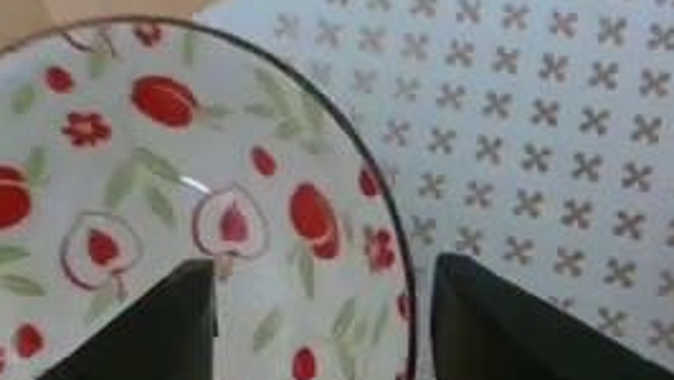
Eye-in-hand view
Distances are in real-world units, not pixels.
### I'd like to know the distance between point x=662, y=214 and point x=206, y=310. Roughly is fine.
~14 cm

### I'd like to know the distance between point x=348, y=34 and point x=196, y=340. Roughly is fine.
~15 cm

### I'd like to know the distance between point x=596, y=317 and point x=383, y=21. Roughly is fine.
~9 cm

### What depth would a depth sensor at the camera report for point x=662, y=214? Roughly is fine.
~19 cm

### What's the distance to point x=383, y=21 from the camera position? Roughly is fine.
~21 cm

